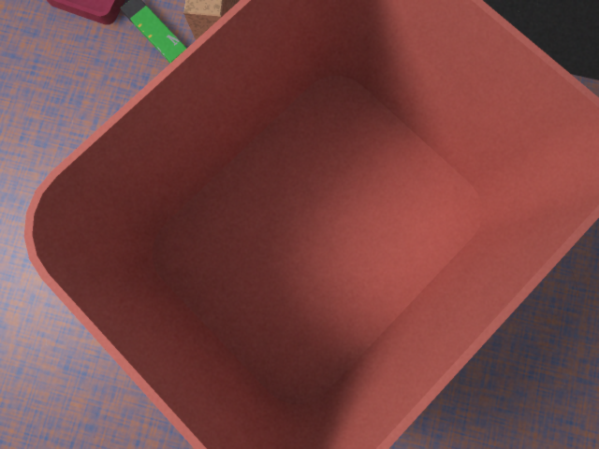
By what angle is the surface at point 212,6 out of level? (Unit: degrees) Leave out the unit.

0

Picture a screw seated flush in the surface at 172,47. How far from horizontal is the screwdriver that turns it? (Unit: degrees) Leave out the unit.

90

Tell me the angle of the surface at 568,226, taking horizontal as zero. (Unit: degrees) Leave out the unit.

90

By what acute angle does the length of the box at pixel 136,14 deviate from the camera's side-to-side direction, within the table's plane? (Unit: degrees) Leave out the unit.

48

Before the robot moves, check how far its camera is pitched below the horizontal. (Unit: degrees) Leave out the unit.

81

